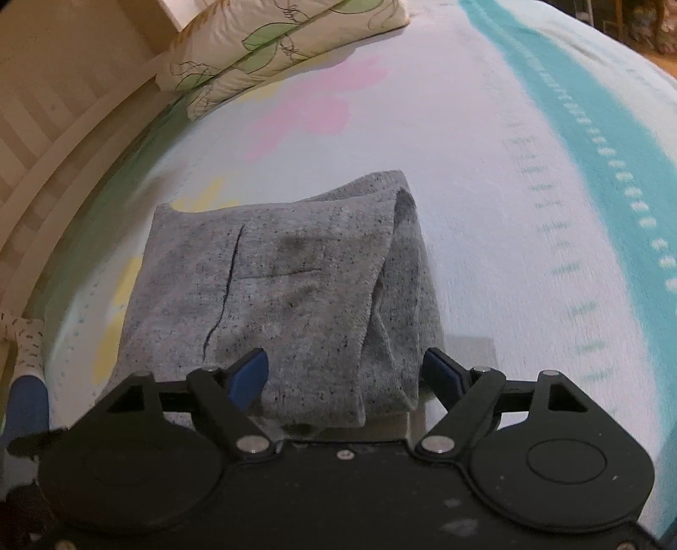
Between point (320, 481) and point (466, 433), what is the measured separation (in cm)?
3.3

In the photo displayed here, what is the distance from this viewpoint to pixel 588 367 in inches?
5.22

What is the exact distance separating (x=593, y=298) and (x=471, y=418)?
0.494ft

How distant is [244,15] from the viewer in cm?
52.6

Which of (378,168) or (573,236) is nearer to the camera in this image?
(573,236)

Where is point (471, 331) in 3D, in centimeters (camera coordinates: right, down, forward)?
(7.4, 2.9, 17.5)

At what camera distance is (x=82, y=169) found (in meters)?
0.72

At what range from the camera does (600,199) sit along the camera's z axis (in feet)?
0.59

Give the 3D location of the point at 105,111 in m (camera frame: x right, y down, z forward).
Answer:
(-0.846, -0.598, 0.762)

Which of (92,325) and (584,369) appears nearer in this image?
(584,369)

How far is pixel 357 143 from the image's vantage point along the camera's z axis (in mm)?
329

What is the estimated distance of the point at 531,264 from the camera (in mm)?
180

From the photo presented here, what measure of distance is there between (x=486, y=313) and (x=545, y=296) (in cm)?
4.0

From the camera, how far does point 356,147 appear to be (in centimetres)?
32.5

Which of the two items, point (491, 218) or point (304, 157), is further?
point (304, 157)

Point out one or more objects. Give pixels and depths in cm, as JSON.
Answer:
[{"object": "floral pillow", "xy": [264, 51], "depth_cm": 61.0}]

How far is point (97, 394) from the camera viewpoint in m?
0.29

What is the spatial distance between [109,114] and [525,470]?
131.3cm
